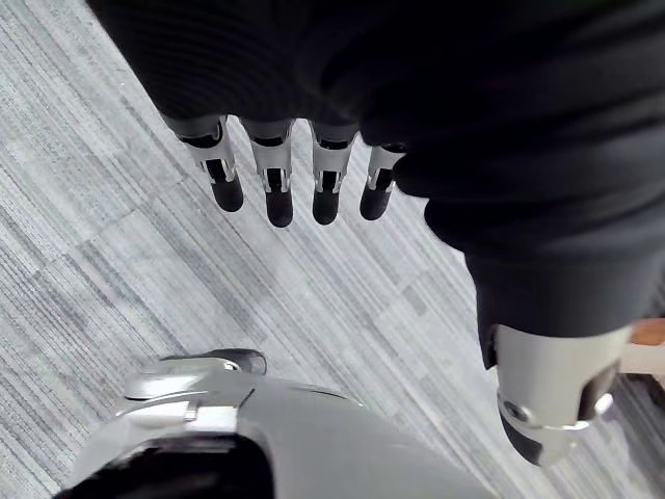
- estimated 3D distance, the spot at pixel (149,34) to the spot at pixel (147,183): 55.9 cm.
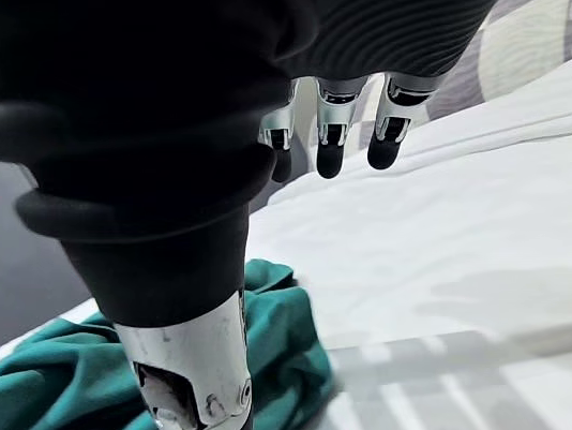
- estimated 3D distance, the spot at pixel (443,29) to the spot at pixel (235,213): 6.4 cm.
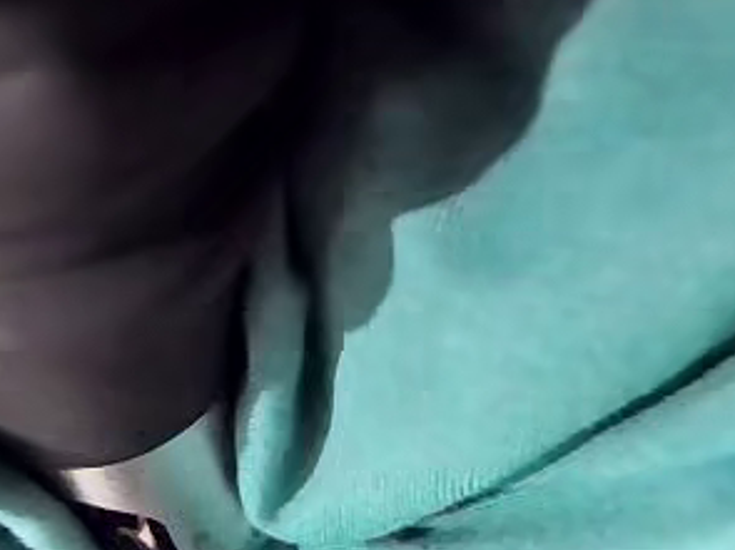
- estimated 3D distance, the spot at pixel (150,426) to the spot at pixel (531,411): 3.3 cm.
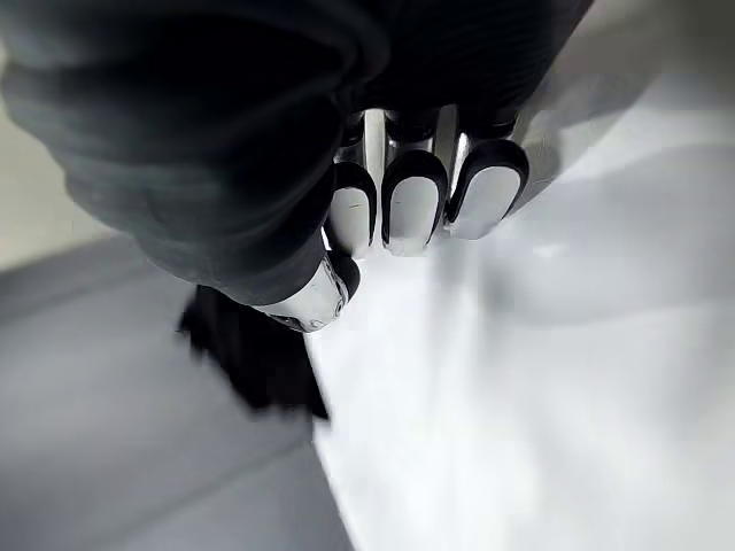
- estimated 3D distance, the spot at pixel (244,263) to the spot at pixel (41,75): 3.7 cm.
